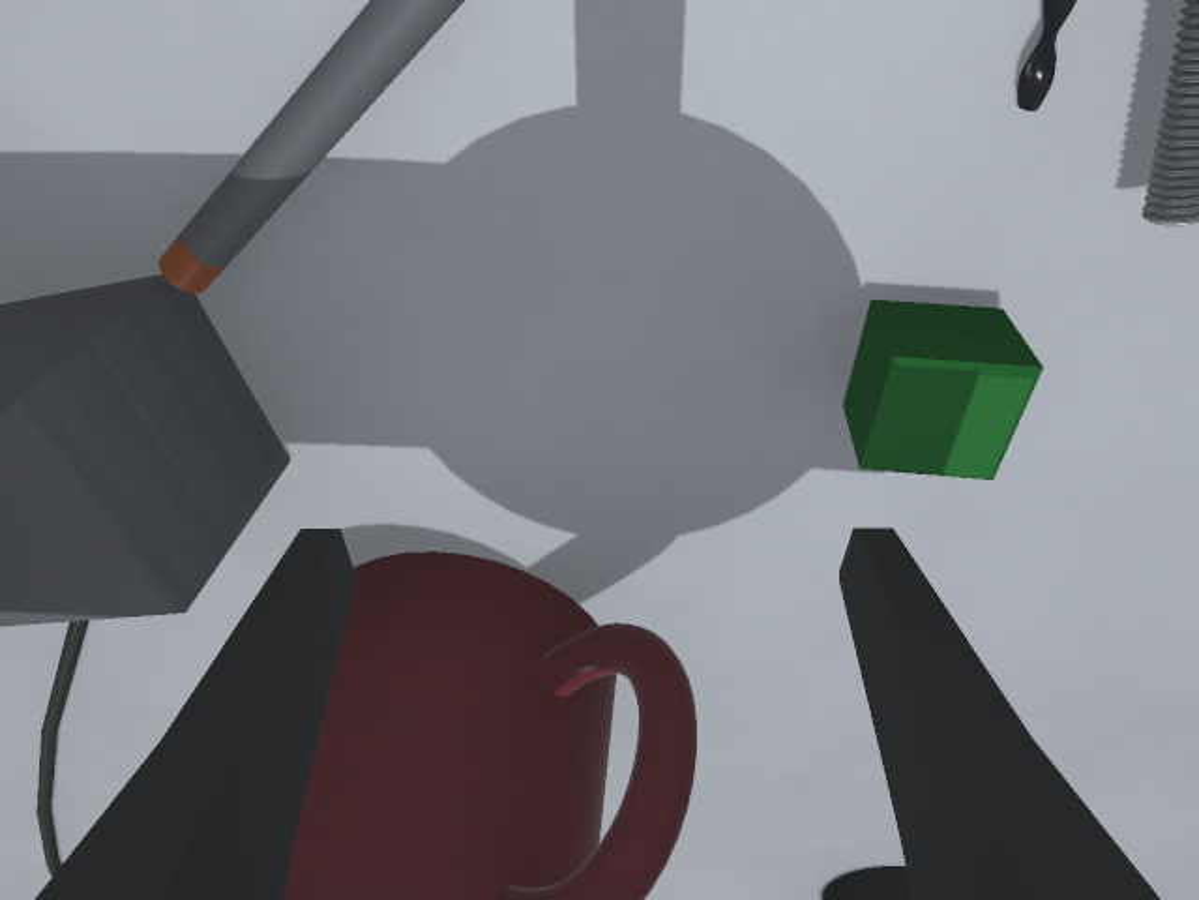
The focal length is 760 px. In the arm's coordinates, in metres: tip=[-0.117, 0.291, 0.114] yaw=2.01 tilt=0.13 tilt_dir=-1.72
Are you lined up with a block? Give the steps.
Block: pixel (122, 452)
Going straight down, the gripper lands at: (619, 403)
Error right in the image: about -0.076 m
Error up in the image: about 0.008 m (measured parallel to the ground, though from here the point appears below the landing spot)
Image right, in the arm's axes = (cos(yaw), sin(yaw)) = (cos(2.01), sin(2.01)) = (-0.425, 0.905)
Image up, in the arm's axes = (-sin(yaw), cos(yaw)) = (-0.905, -0.425)
Move = error right * image right + error up * image up = -0.076 * (-0.425, 0.905) + 0.008 * (-0.905, -0.425) = (0.025, -0.072) m
Goal = tip + move = (-0.117, 0.291) + (0.025, -0.072) = (-0.092, 0.219) m
Distance to move = sqrt(0.025^2 + (-0.072)^2) = 0.076 m
Lined up (within 0.02 m)? 0.076 >= 0.02, so no
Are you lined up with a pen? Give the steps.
Pen: pixel (302, 135)
Going straight down, the gripper lands at: (619, 403)
Error right in the image: about -0.047 m
Error up in the image: about 0.049 m
Image right, in the arm's axes = (cos(yaw), sin(yaw)) = (cos(2.01), sin(2.01)) = (-0.425, 0.905)
Image up, in the arm's axes = (-sin(yaw), cos(yaw)) = (-0.905, -0.425)
Move = error right * image right + error up * image up = -0.047 * (-0.425, 0.905) + 0.049 * (-0.905, -0.425) = (-0.024, -0.063) m
Goal = tip + move = (-0.117, 0.291) + (-0.024, -0.063) = (-0.141, 0.228) m
Distance to move = sqrt((-0.024)^2 + (-0.063)^2) = 0.067 m
Lined up (within 0.02 m)? 0.067 >= 0.02, so no
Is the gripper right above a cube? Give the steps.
Cube: pixel (937, 389)
Going straight down, the gripper lands at: (619, 403)
Error right in the image: about 0.048 m
Error up in the image: about 0.020 m
Image right, in the arm's axes = (cos(yaw), sin(yaw)) = (cos(2.01), sin(2.01)) = (-0.425, 0.905)
Image up, in the arm's axes = (-sin(yaw), cos(yaw)) = (-0.905, -0.425)
Move = error right * image right + error up * image up = 0.048 * (-0.425, 0.905) + 0.020 * (-0.905, -0.425) = (-0.039, 0.035) m
Goal = tip + move = (-0.117, 0.291) + (-0.039, 0.035) = (-0.156, 0.326) m
Distance to move = sqrt((-0.039)^2 + 0.035^2) = 0.052 m
Lined up (within 0.02 m)? 0.052 >= 0.02, so no
